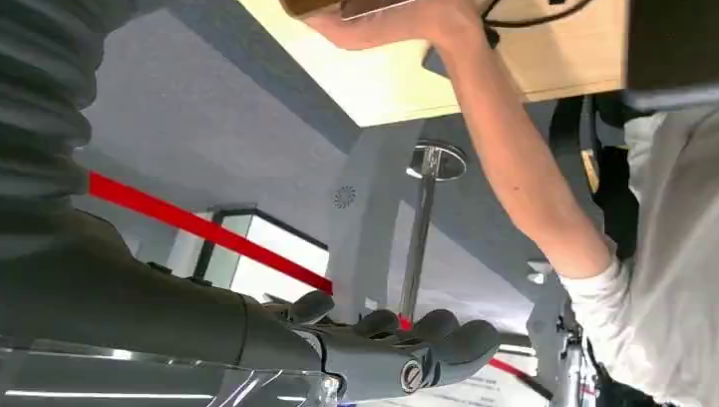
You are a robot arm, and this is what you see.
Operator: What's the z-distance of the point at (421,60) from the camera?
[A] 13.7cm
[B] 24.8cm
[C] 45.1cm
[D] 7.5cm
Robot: C
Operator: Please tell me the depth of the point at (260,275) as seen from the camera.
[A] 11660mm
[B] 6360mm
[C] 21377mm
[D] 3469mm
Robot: D
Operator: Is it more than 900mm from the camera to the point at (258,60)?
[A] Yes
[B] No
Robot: A
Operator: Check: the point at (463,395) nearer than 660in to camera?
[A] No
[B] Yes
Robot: B
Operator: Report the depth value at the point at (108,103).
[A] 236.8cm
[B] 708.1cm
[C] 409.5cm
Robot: A
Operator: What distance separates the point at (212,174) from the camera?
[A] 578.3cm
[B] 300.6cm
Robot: B
